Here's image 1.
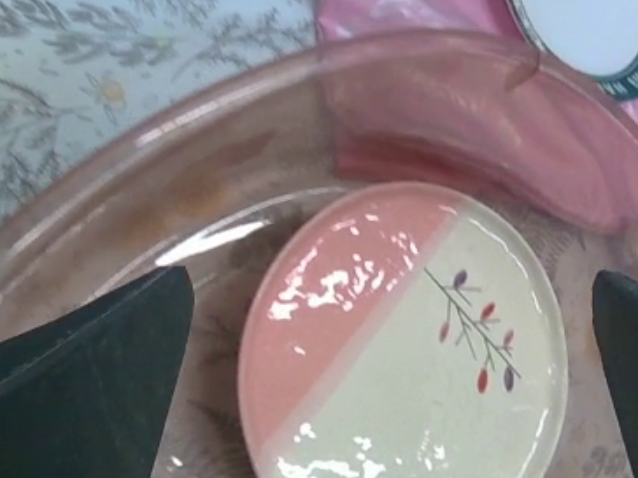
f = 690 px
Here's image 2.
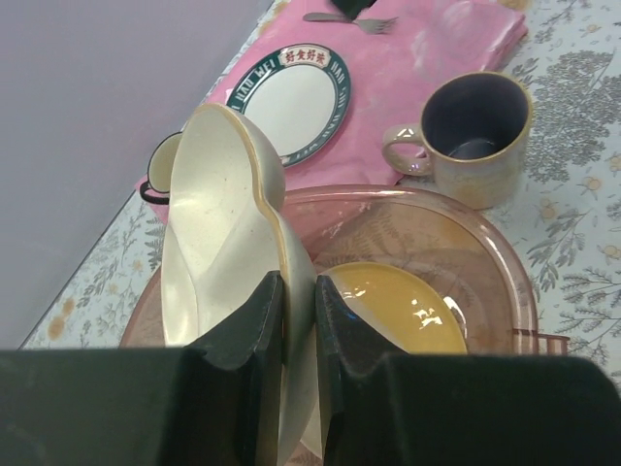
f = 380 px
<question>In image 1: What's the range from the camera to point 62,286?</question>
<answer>about 0.37 metres</answer>
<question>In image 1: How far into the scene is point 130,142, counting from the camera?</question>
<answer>about 0.24 metres</answer>
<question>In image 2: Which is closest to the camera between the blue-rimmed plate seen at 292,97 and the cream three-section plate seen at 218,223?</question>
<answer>the cream three-section plate</answer>
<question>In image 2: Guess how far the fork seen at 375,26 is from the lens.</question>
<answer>about 0.52 metres</answer>
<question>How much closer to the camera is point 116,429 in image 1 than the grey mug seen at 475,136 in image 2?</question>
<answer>0.27 metres</answer>
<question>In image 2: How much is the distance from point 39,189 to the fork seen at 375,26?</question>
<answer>about 0.54 metres</answer>
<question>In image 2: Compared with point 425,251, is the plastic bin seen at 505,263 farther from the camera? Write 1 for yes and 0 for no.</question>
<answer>0</answer>
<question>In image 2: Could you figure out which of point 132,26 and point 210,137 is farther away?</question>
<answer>point 132,26</answer>
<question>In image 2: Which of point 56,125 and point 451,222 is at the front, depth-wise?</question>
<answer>point 451,222</answer>
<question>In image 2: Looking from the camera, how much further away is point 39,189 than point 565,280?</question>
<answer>about 0.21 metres</answer>
